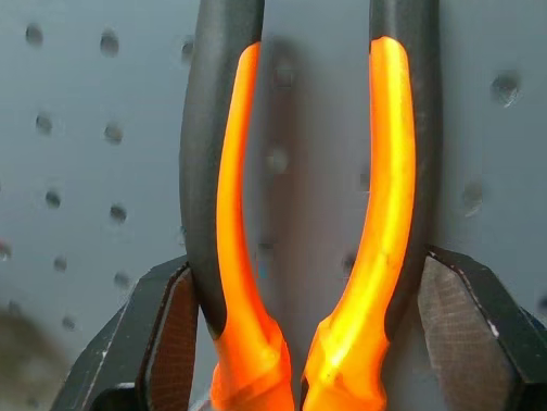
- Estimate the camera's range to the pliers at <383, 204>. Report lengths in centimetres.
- 8.3 cm
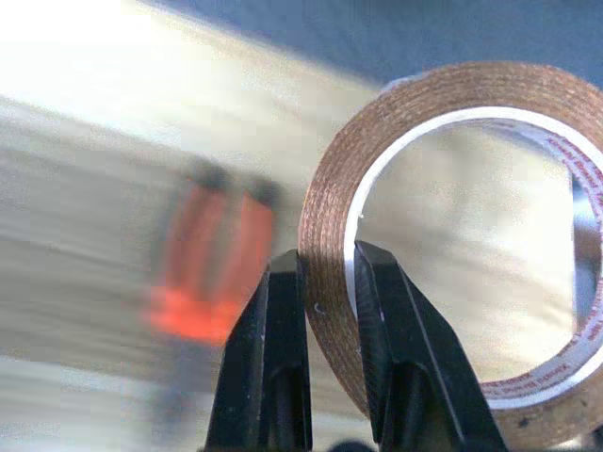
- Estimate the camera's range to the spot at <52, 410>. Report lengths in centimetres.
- 18.1 cm
